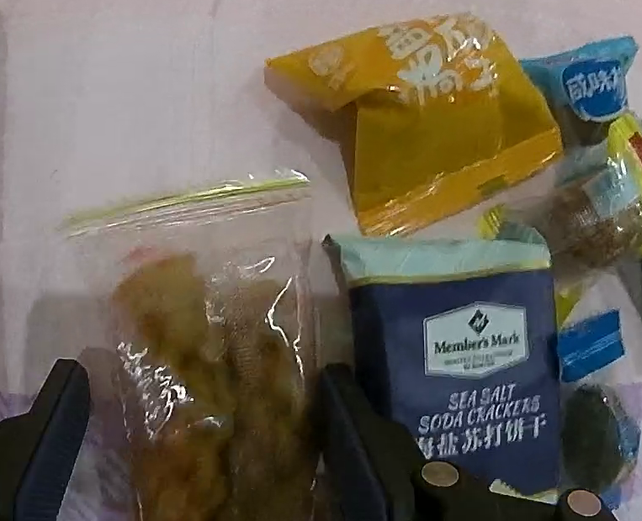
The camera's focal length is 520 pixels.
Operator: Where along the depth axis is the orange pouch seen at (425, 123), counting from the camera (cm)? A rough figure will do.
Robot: approximately 13 cm
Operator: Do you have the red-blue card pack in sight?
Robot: nope
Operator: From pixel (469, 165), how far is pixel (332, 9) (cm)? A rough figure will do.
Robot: approximately 7 cm
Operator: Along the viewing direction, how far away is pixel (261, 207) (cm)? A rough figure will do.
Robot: approximately 13 cm
